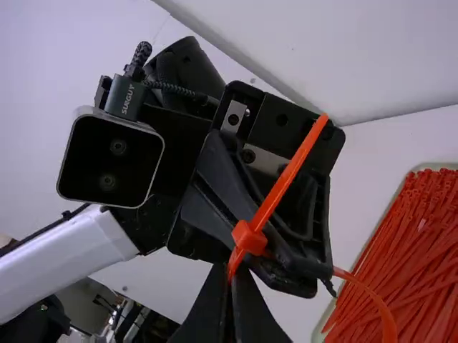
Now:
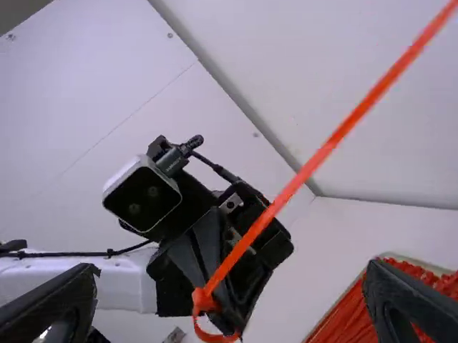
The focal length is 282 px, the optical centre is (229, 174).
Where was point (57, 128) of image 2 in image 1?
[54, 129]
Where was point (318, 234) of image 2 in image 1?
[344, 166]
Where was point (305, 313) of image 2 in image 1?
[346, 248]
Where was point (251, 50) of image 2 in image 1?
out of view
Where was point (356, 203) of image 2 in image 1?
[378, 123]
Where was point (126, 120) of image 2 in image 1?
hidden
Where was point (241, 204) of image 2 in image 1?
moved
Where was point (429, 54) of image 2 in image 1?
out of view
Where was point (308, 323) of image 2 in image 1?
[350, 257]
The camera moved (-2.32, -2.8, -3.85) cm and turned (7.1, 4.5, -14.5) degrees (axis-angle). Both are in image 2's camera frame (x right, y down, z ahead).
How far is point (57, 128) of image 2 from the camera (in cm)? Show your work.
In image 1: (54, 129)
Lens distortion: small
Corrected for the turn = (54, 129) rotated by (-7.1, -4.5, 14.5) degrees = (40, 116)
Disparity in x = 40 − 57 = -17 px
Pixels from centre = 40 − 229 = -189 px
Depth = (focal length × move right − pixels from centre × move ahead) ÷ disparity = (282 × (-2.32) − (-189) × (-3.85)) ÷ (-17) = (-654.24 − 727.65) ÷ (-17) = -1381.89 ÷ (-17) = 81.3 cm
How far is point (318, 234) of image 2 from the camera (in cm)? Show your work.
In image 1: (344, 166)
Lens distortion: small
Corrected for the turn = (344, 166) rotated by (-7.1, -4.5, 14.5) degrees = (314, 226)
Disparity in y = 226 − 234 = -8 px, too small to triangulate
Depth ≈ 79.0 cm
